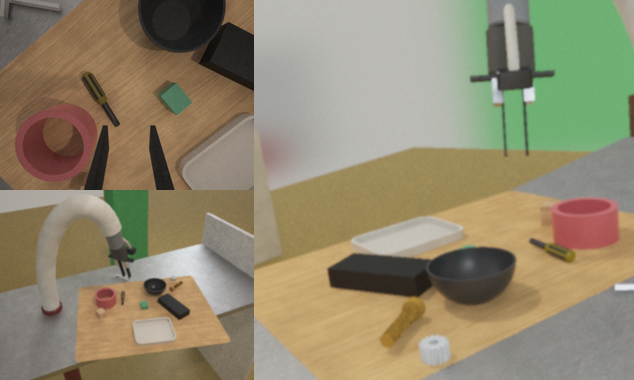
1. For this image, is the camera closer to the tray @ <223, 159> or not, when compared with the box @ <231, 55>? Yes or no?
no
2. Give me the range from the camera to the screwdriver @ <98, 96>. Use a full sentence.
The camera is separated from the screwdriver @ <98, 96> by 0.215 meters.
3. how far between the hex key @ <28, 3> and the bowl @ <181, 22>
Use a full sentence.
Going straight from the hex key @ <28, 3> to the bowl @ <181, 22> covers 0.221 meters.
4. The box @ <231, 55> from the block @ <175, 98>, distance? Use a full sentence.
The segment joining the box @ <231, 55> and the block @ <175, 98> has a length of 0.096 meters.
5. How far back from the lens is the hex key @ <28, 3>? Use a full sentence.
Along the camera's viewing axis, the hex key @ <28, 3> is 0.209 meters out.
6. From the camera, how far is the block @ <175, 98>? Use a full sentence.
The z-distance from the camera to the block @ <175, 98> is 0.218 meters.
